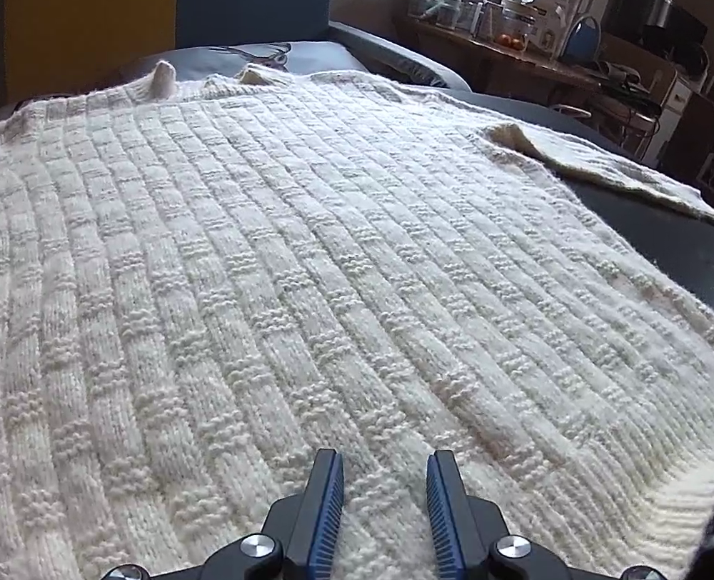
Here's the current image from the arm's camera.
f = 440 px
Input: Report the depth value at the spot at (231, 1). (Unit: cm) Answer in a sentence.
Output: The estimated depth of the spot at (231, 1) from the camera is 79.5cm.
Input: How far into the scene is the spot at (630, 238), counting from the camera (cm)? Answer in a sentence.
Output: From the lens, the spot at (630, 238) is about 32.9cm away.
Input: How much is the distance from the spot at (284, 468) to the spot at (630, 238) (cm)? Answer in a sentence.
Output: Between the spot at (284, 468) and the spot at (630, 238), the distance is 34.8cm.
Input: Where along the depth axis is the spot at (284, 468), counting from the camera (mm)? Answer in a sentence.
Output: The spot at (284, 468) has a depth from the camera of 118mm.
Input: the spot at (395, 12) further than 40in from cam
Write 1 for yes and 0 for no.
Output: 1
